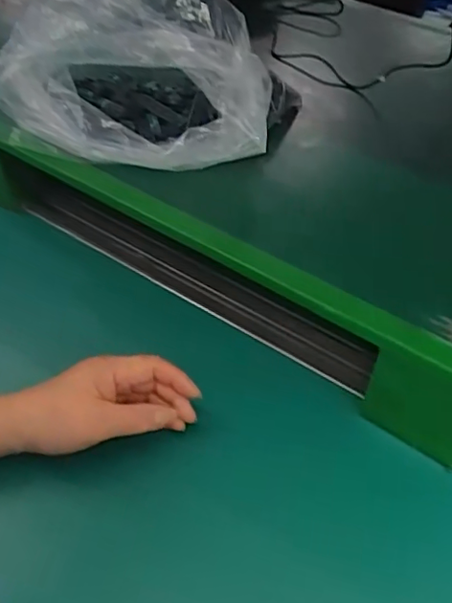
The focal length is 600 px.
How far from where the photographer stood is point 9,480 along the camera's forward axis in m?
0.506

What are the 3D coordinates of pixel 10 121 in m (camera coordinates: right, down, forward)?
(-0.203, -0.170, 0.564)

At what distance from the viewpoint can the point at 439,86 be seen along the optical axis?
59.8 cm

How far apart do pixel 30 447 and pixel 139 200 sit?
0.718ft

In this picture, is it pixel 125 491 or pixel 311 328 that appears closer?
pixel 125 491

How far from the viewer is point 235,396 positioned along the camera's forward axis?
1.696 feet

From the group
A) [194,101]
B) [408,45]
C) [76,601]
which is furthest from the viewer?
[408,45]

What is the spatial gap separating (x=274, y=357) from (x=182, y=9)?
33.0 cm

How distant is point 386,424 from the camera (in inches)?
19.12

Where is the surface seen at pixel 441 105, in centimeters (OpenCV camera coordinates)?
(22.5, -20.3, 61.4)

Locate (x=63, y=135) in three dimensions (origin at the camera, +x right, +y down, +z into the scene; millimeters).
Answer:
(-148, -152, 548)

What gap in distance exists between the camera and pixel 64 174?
56.2 centimetres

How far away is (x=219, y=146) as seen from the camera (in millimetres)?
529

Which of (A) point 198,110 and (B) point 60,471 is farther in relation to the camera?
(A) point 198,110

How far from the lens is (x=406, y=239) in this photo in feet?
2.201

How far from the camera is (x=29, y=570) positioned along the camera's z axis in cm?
50.0

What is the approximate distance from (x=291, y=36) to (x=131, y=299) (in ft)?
1.396

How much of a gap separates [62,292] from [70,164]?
0.420 ft

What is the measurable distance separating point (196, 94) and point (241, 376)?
0.895 feet

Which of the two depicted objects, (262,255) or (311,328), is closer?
(262,255)

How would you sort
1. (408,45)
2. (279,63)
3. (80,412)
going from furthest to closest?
(408,45) > (279,63) > (80,412)

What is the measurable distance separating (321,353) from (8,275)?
323 mm

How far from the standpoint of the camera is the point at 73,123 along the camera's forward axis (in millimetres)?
552
